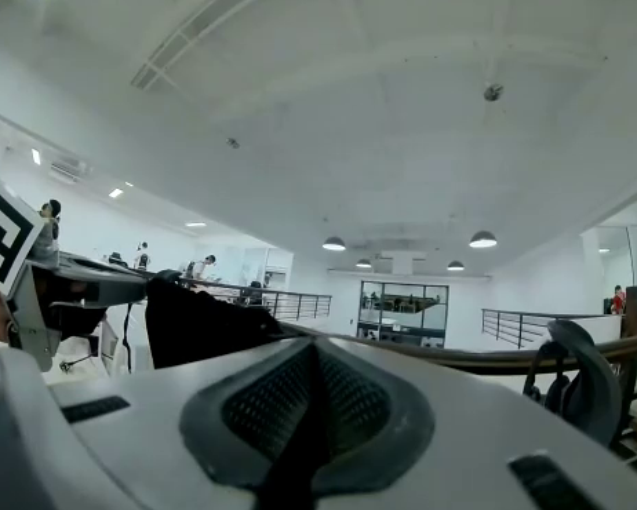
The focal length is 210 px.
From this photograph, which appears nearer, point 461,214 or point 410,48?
point 410,48

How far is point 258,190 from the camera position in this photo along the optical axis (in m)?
3.68

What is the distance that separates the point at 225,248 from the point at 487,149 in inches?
282.88

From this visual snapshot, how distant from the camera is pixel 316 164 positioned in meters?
3.35

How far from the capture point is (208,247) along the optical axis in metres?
6.78

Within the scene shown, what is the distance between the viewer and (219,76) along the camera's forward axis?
1885 millimetres

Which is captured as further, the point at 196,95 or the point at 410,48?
the point at 196,95

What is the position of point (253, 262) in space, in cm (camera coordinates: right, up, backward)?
(-202.3, -25.3, -631.1)

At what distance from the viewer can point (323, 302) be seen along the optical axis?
23.357 ft

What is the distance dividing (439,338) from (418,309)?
112.6 centimetres

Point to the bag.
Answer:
(201, 321)

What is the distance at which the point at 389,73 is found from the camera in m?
1.74

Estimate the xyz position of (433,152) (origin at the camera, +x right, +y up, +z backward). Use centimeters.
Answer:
(173.2, 150.7, -265.9)

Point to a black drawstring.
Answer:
(279,485)

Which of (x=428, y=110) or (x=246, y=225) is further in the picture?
(x=246, y=225)

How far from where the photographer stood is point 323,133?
2697 millimetres

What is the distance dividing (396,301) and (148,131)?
24.108 feet

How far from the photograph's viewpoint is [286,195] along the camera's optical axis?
413.4cm

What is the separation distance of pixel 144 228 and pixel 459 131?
25.107 feet
